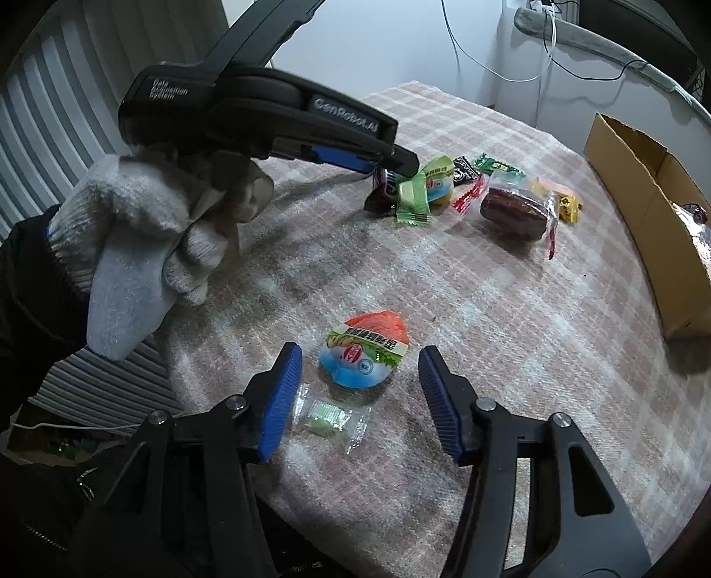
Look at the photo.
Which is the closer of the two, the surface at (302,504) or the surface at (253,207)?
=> surface at (302,504)
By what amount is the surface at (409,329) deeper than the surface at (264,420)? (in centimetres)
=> 7.0
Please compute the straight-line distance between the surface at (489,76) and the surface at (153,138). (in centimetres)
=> 76.5
